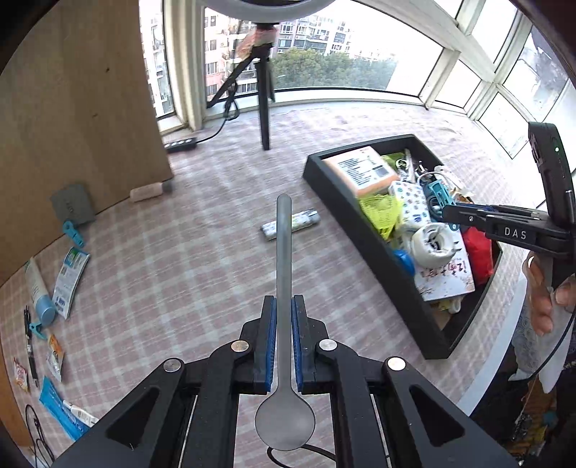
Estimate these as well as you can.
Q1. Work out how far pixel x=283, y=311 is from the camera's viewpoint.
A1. about 4.8in

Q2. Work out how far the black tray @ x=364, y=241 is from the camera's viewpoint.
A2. about 11.1in

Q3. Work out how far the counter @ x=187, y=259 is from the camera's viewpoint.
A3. about 10.3in

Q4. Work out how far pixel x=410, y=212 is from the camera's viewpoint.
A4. about 10.3in

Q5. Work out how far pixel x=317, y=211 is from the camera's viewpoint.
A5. about 12.6in

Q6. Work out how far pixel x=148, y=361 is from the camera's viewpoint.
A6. about 7.7in

